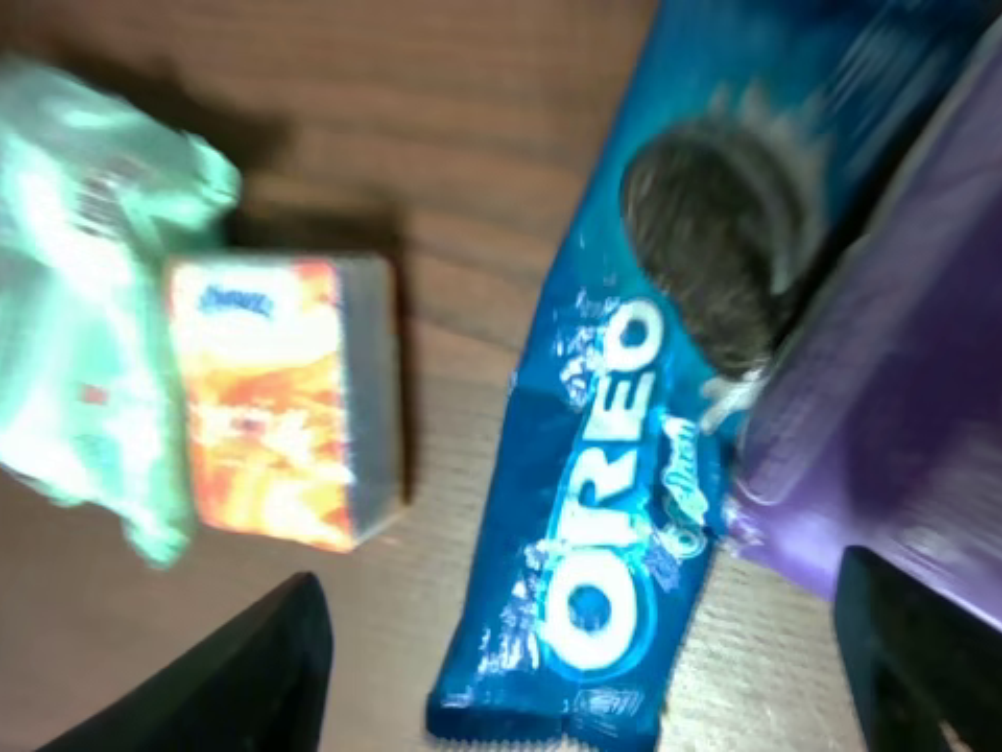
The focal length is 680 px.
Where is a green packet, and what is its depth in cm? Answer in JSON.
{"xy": [103, 191], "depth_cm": 16.4}
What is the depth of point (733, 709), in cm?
17.4
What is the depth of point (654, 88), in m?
0.125
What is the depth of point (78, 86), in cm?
17.8
